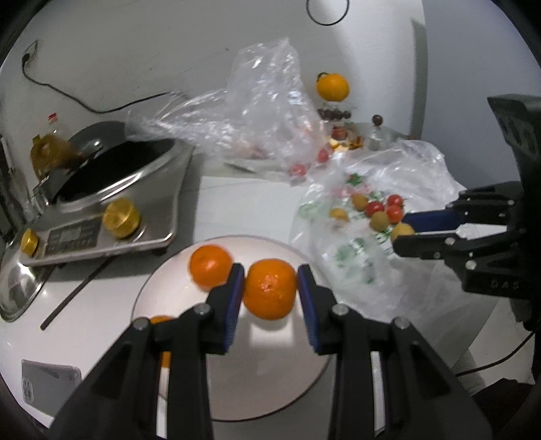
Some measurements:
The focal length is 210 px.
Nearer to camera: the point at column 203, row 331, or the orange mandarin located at column 269, row 288? Answer in JSON. Answer: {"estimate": "point at column 203, row 331"}
Distance between the black wok located at column 112, row 190 and the white plate located at column 277, row 386 please
Report lengths in m. Answer in JSON. Answer: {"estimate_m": 0.293}
What depth does the camera see the black wok located at column 112, row 190 at (m)? Answer in JSON. Answer: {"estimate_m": 0.221}
